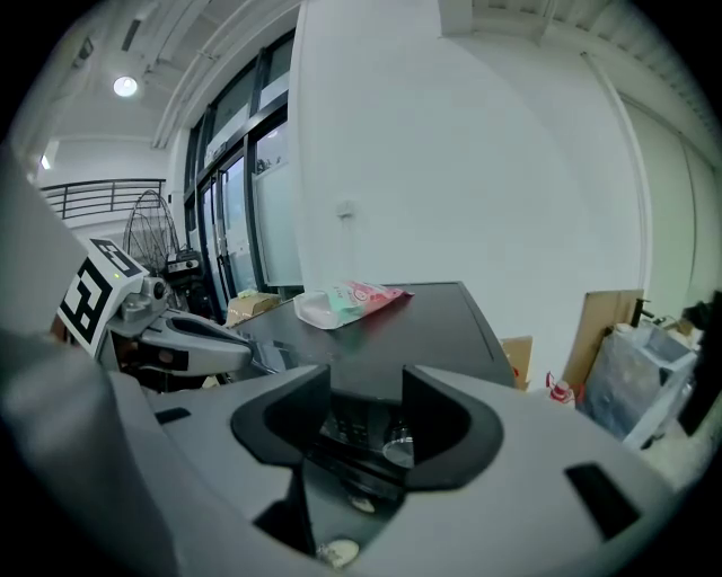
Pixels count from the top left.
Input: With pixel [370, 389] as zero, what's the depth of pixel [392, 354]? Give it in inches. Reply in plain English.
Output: Around 2.3 inches deeper.
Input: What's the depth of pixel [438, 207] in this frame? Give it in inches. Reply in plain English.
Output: 29.0 inches, roughly.
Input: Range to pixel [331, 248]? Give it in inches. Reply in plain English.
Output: Approximately 39.9 inches.
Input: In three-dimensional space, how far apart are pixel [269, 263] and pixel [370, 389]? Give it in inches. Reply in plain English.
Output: They're about 75.5 inches apart.
